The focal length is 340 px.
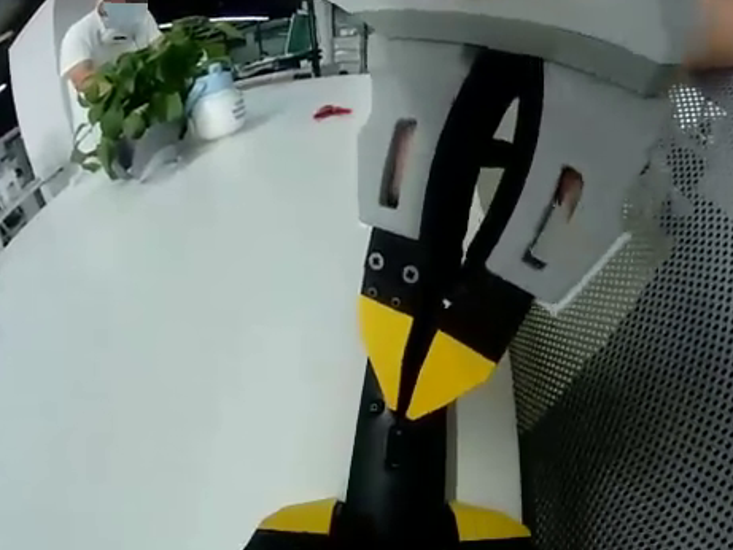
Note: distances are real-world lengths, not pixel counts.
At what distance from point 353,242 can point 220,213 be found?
0.531 feet

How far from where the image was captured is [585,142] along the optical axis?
0.201 feet

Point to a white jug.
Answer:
(218, 104)

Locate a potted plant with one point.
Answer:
(139,86)

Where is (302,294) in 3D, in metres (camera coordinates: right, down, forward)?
(-0.044, 0.013, 0.230)

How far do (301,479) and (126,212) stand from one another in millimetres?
440

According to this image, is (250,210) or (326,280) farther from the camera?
(250,210)

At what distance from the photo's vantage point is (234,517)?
4.79 inches

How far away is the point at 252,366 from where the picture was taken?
0.188 m

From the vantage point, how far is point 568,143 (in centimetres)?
6.5

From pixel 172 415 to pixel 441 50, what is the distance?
21.5cm

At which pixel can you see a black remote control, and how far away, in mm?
[395,476], 101 mm

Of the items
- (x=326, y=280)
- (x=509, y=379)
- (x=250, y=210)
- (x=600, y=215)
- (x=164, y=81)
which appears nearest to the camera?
(x=600, y=215)

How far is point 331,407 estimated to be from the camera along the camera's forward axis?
0.166 metres

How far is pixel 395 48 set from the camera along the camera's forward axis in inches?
3.31

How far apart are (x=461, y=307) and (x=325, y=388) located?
3.95 inches

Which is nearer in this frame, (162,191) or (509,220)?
(509,220)

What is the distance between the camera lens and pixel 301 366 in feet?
0.613

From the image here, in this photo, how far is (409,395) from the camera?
0.139 metres

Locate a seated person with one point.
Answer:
(108, 32)

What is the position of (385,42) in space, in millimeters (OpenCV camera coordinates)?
(4, -71, 84)

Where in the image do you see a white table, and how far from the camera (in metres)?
(156, 372), 0.187 metres
